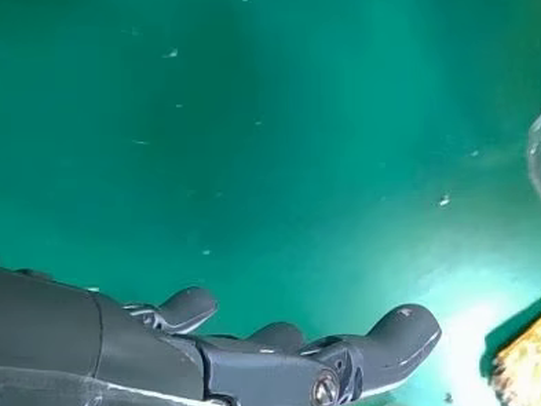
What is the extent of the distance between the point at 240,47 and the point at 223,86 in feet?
0.045

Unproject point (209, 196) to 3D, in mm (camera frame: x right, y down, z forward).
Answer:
(-22, -3, 217)

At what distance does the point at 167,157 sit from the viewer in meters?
0.201

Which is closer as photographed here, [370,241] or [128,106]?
[128,106]

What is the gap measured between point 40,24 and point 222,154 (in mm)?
73

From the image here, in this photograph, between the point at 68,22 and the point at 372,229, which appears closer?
the point at 68,22

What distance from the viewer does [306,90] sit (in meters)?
0.210

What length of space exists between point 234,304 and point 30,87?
4.82 inches

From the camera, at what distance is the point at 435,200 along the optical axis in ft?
0.880

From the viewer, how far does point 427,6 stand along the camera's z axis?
212mm

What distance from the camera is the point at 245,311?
25.5 cm

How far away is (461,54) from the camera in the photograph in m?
0.230

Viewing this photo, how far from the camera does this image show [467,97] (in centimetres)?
24.3

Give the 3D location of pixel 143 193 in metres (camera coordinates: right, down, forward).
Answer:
(-0.043, -0.003, 0.205)

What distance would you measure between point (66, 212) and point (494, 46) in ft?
0.576

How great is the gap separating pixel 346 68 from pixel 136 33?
76 mm

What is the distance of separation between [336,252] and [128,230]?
93mm

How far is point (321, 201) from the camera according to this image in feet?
0.789

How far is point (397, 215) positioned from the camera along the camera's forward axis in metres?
0.263

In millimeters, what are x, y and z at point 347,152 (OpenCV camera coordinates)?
(30, -20, 232)
